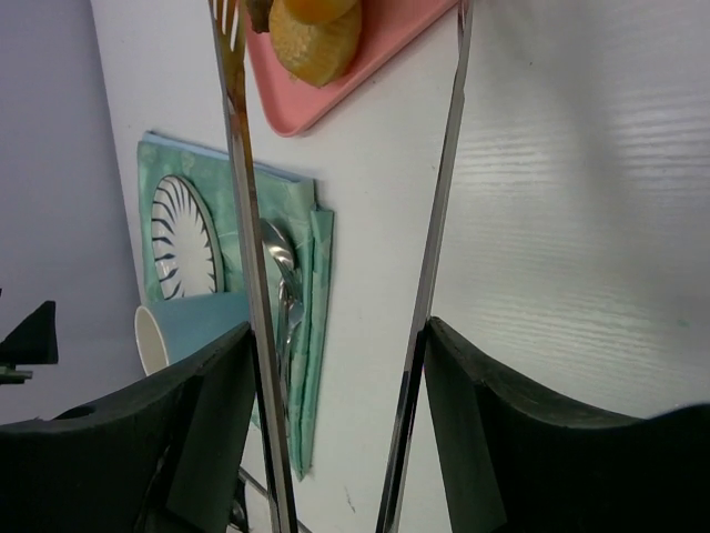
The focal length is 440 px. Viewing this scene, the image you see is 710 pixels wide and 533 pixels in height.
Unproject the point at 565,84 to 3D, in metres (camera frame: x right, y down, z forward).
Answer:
(0.090, -0.080, 0.189)

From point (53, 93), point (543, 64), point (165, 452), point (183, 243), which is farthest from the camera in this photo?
point (53, 93)

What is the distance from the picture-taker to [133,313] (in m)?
0.799

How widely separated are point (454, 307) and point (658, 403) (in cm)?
10.7

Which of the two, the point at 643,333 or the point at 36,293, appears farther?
the point at 36,293

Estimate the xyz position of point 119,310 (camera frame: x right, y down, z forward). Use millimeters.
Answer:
(-427, 73, 782)

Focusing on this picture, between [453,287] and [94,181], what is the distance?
2.332ft

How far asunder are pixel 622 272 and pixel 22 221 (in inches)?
31.85

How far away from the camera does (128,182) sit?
717 millimetres

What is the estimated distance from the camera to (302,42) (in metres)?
0.252

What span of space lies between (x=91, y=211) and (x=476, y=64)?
72.6 centimetres

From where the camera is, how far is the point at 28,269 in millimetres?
689

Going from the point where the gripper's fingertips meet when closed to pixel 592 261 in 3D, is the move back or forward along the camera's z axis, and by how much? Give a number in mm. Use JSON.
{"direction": "forward", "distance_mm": 44}

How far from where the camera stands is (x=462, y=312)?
0.826 ft

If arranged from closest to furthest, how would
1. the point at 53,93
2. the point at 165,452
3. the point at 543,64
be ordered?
the point at 165,452 → the point at 543,64 → the point at 53,93

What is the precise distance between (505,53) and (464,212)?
0.260ft

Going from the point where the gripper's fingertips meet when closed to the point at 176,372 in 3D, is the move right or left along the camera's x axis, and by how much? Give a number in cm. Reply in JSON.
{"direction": "left", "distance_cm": 3.5}

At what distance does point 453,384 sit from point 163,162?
1.740 ft

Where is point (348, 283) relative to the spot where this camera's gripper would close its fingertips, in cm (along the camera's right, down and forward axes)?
(-0.1, -0.9, 17.6)

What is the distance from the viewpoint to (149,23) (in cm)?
52.9

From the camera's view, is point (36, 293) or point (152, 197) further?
point (36, 293)

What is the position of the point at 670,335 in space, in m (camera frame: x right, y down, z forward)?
(0.127, 0.027, 0.175)

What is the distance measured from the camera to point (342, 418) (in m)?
0.363

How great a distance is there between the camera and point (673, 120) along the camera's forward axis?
162 millimetres

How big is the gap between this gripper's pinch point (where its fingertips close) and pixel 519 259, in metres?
0.114

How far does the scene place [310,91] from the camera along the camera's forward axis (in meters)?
0.314

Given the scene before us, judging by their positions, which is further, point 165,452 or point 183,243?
point 183,243
